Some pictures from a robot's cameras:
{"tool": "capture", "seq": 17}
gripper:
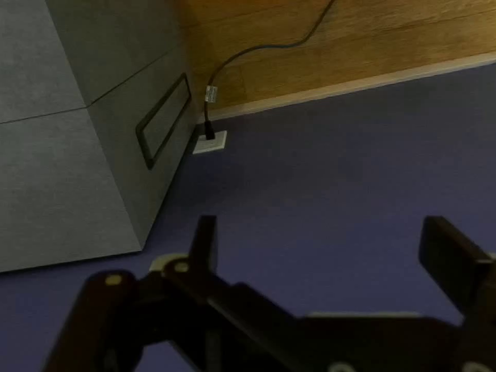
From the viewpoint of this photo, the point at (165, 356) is three hundred fifty-nine millimetres away.
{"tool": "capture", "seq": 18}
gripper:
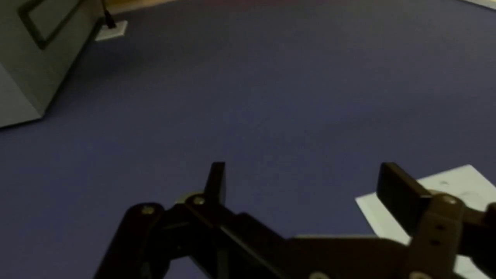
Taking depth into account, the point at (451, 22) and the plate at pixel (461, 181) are four hundred one millimetres apart.
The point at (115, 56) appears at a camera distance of six hundred forty-two millimetres.
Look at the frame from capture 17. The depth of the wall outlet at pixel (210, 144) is eight hundred eighty-four millimetres.
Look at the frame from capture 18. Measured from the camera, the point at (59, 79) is five hundred fifty millimetres away.
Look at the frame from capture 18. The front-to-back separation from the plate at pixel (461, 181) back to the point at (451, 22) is two hundred fifty-two millimetres.
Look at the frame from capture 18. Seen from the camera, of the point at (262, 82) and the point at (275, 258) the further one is the point at (262, 82).
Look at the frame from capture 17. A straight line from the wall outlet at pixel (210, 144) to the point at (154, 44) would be two hundred forty-nine millimetres long.
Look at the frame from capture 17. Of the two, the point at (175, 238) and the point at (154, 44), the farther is the point at (154, 44).
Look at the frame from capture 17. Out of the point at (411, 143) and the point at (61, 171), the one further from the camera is the point at (411, 143).
